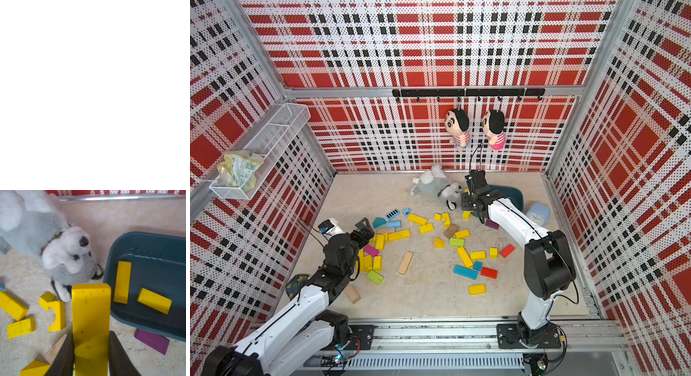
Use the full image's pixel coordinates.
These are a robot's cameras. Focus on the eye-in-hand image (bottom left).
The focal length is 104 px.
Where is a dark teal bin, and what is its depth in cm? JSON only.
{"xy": [173, 275], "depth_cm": 23.7}
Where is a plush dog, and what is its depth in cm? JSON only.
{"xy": [53, 246], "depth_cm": 18.7}
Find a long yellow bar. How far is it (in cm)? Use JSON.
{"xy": [91, 312], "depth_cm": 7.9}
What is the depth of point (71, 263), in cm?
19.0
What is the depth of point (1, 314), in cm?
27.5
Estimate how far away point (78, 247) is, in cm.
18.8
